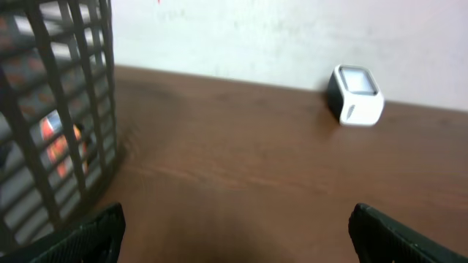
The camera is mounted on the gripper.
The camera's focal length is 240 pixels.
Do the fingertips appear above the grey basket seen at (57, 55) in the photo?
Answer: No.
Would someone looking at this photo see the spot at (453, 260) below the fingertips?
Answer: Yes.
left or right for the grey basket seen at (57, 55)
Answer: The answer is left.
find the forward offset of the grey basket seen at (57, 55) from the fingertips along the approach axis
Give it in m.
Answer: 0.102 metres.
